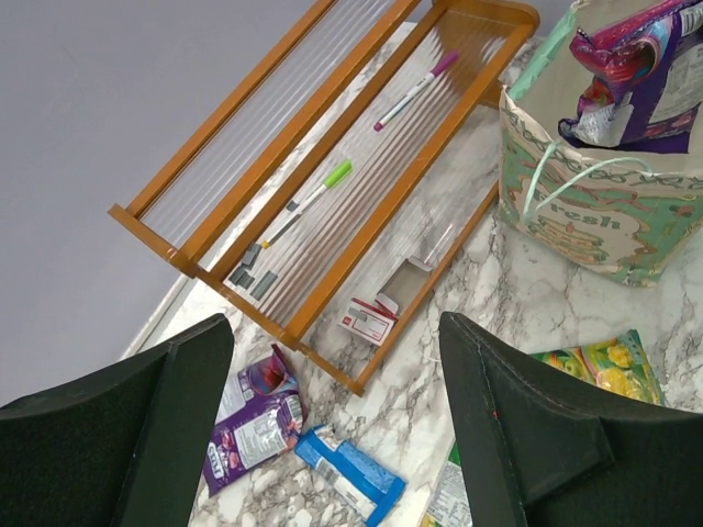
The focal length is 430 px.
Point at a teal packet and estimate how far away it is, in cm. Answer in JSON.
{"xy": [365, 483], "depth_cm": 48.1}
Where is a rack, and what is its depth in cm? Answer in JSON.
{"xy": [213, 187], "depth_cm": 36.6}
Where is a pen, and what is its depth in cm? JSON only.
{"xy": [453, 55], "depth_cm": 52.8}
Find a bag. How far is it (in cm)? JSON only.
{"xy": [618, 213], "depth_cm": 36.8}
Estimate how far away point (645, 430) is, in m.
0.05
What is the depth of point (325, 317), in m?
0.60
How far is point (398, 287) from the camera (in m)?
0.58
